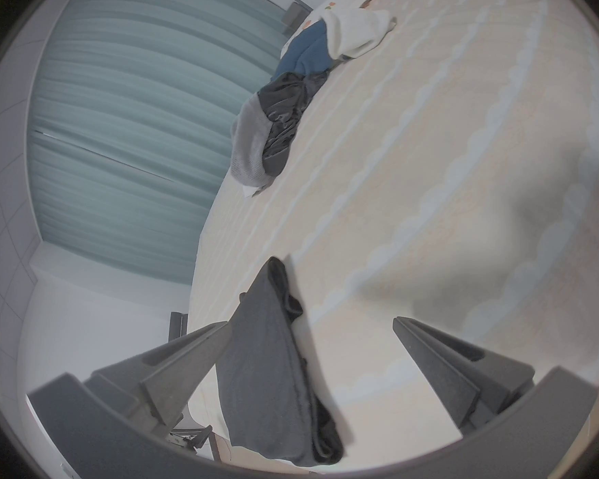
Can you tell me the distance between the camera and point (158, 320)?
2.097 m

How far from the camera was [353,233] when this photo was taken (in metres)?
0.156

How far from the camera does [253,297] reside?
0.738ft

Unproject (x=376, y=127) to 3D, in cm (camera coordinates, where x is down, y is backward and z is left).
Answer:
(-11.9, -16.0, -8.2)

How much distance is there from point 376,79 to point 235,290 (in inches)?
17.48

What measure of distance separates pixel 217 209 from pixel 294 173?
87.0 cm

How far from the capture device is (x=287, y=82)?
30.5cm

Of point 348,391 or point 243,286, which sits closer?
point 348,391

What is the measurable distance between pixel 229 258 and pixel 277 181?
25.7 cm

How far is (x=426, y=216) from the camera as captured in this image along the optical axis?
105 mm

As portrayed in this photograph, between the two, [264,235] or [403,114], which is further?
[264,235]

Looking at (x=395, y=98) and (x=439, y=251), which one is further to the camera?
(x=395, y=98)

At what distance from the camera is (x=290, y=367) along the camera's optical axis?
0.150 metres

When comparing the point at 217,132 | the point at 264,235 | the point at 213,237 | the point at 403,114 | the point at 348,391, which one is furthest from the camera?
the point at 217,132

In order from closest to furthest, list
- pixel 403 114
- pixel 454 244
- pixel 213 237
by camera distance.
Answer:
pixel 454 244
pixel 403 114
pixel 213 237

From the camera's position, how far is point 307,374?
14.0 cm

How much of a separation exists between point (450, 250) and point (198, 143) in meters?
1.705

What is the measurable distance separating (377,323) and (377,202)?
0.097 m

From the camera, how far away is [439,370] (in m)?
0.046

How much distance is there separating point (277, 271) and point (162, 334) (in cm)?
297.0

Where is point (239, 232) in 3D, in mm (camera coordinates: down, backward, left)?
(-16, -444, 154)

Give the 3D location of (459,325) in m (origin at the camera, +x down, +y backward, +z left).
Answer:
(0.049, -0.071, -0.089)

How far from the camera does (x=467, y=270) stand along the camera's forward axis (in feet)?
0.249
